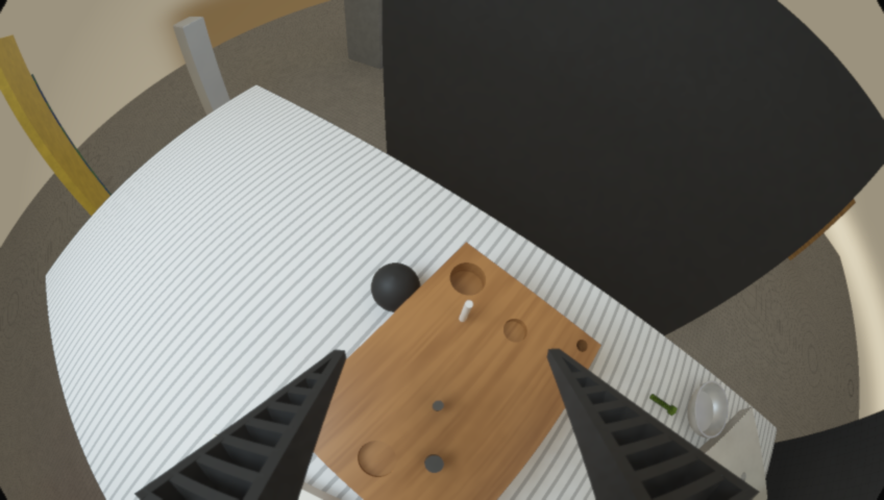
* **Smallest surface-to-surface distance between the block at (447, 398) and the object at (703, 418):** 6in
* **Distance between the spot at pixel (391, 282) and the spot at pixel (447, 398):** 4in
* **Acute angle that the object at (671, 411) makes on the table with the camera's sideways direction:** 37°
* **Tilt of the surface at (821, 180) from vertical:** 0°
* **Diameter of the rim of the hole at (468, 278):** 1in
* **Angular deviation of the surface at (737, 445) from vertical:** 90°
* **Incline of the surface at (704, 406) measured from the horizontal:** 0°
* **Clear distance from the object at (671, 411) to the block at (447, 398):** 4in
